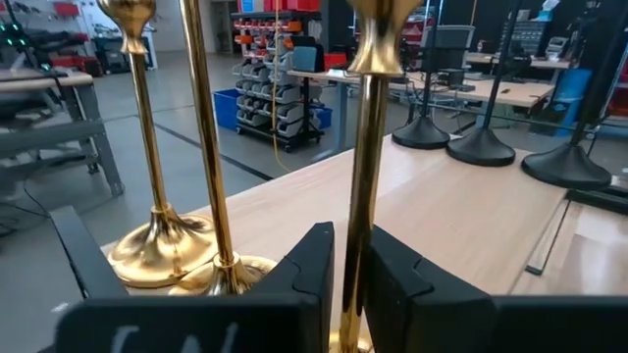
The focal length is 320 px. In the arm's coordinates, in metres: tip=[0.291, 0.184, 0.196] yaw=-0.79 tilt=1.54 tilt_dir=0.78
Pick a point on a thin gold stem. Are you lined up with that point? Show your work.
Thin gold stem: at (362, 196)
Spot straight below the gripper: (337, 352)
Offset right in the image ≈ 0.001 m
Offset up in the image ≈ -0.025 m, ignoring height (the point only appears above the landing spot because of the viewpoint)
Image right, in the arm's axes = (cos(yaw), sin(yaw)) = (cos(-0.79), sin(-0.79)) = (0.704, -0.710)
Image up, in the arm's axes = (-sin(yaw), cos(yaw)) = (0.710, 0.704)
Move = offset right · image right + offset up · image up = 0.001 · (0.704, -0.710) + (-0.025) · (0.710, 0.704) = (-0.017, -0.018) m
New position = tip + move = (0.291, 0.184) + (-0.017, -0.018) = (0.274, 0.166) m
Length of the move = √((-0.017)² + (-0.018)²) = 0.025 m
Lined up (within 0.02 m)? 0.025 ≥ 0.02, so no
